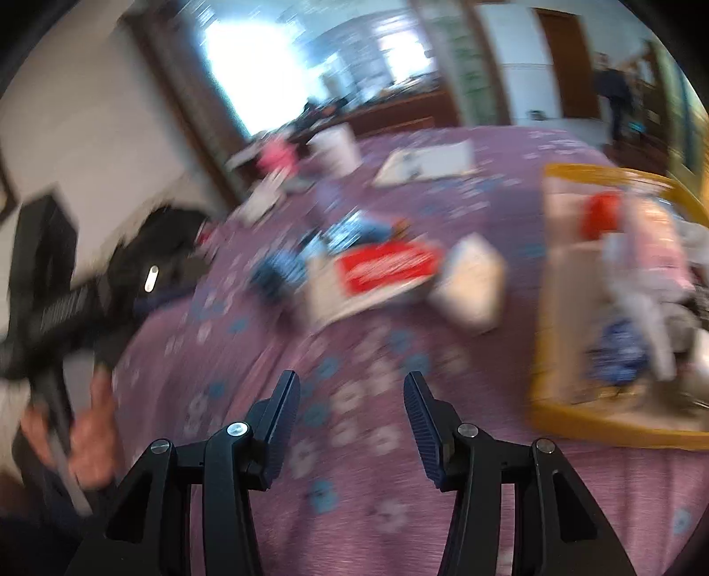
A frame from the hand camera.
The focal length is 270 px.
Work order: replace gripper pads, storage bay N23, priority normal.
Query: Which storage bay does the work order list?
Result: Bay N23
Query: Using depth, how far is the purple tablecloth near <399, 510> from the spot at pixel <439, 422>? [inches] No need to be exact. Tell me briefly.
Result: About 3 in.
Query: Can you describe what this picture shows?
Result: A black two-fingered gripper faces a surface covered with a purple flowered cloth, with packages scattered on it, a yellow-edged container of items on the right, and a hand holding a black device on the left.
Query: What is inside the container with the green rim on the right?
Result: Its rim is yellow, not green; it holds assorted items
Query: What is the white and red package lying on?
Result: A flowered cloth
